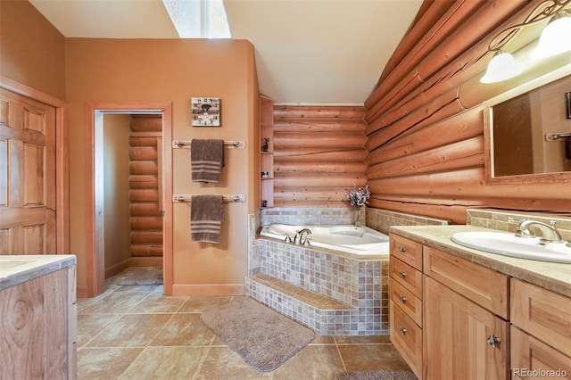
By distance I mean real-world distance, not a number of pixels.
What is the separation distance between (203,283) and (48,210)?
5.80 feet

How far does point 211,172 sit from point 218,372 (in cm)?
172

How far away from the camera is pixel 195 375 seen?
4.80 ft

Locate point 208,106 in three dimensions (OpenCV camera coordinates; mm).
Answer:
(-861, -930, 2523)

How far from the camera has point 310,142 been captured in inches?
140

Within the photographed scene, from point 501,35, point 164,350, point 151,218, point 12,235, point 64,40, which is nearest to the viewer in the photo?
point 501,35

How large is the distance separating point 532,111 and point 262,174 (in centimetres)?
268

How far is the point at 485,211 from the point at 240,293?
234 cm

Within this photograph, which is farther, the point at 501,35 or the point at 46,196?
the point at 46,196

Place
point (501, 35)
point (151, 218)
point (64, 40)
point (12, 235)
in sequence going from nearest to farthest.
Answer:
1. point (501, 35)
2. point (12, 235)
3. point (64, 40)
4. point (151, 218)

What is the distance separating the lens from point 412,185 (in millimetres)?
2355

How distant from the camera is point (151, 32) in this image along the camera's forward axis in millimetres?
2475

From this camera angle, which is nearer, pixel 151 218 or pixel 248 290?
pixel 248 290

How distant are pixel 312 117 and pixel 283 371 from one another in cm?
315

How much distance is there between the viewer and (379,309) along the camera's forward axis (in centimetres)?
185

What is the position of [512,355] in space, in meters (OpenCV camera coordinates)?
(0.77, 0.56, 0.77)

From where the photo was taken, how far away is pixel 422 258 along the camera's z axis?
4.01ft

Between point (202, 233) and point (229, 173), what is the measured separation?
2.37 feet

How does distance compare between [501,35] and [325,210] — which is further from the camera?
[325,210]

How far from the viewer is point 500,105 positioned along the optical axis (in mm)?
1420

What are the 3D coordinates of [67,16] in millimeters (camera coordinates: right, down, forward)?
(-2220, -1766, 2303)

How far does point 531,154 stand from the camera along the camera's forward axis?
1262 millimetres

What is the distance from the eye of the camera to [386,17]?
2.24m
